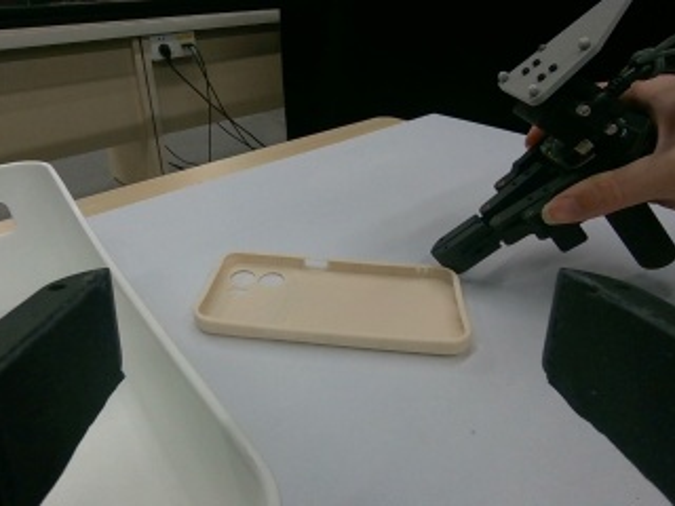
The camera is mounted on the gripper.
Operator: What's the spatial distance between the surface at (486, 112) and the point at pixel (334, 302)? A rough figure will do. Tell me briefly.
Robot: Around 99cm, point to point.
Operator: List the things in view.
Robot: A beige phone case, a white container, a hand holding a black device, two dark gripper fingers, a table, and a power outlet with cables.
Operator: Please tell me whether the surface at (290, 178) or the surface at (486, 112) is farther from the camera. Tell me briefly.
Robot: Looks like the surface at (486, 112).
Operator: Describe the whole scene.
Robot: A beige phone case lies on a pale tabletop, with part of a white plastic container at the left. A hand holds a black mechanical device on the right, and dark gripper fingers show at both sides of the view. In the background, cables hang from a power outlet near a beige panel.
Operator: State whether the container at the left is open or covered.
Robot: Open.
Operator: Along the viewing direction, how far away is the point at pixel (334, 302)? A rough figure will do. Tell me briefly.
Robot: Approximately 31cm.
